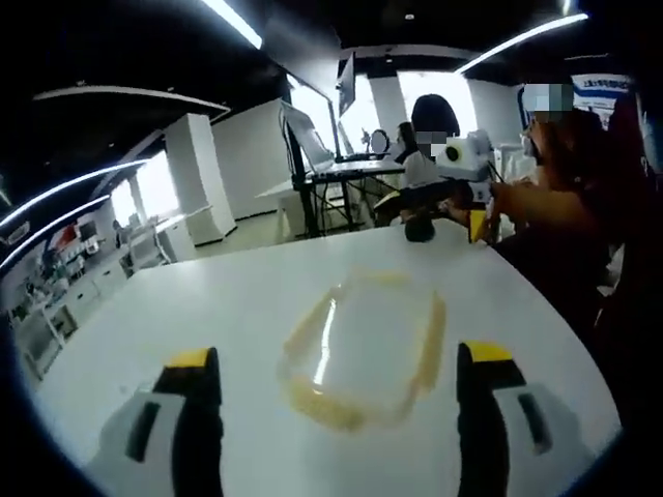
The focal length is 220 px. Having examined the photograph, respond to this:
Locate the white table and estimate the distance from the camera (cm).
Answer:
(166, 311), 35.5 cm

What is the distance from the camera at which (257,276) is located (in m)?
0.43

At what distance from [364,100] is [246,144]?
2.77 meters

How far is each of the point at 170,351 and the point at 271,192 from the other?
1947 millimetres

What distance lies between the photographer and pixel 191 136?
119.36 inches

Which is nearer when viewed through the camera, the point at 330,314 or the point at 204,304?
the point at 330,314

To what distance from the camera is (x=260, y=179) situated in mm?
4429

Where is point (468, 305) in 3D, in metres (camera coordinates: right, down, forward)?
(0.170, 0.074, 0.234)

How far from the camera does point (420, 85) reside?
3.66 m

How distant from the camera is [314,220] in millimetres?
794

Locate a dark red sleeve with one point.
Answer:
(593,188)

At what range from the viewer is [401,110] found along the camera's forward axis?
404.5 cm

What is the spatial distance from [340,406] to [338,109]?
1835 mm

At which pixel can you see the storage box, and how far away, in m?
(363, 351), 0.216 m

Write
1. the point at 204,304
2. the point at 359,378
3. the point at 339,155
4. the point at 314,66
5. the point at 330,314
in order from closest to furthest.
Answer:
the point at 359,378, the point at 330,314, the point at 204,304, the point at 314,66, the point at 339,155

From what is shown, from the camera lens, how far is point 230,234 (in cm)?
388.2

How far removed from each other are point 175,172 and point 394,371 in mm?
4791

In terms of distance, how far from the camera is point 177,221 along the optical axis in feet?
7.93

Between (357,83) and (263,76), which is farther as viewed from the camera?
(357,83)

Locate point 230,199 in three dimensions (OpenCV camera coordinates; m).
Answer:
(-2.413, -1.124, 4.525)
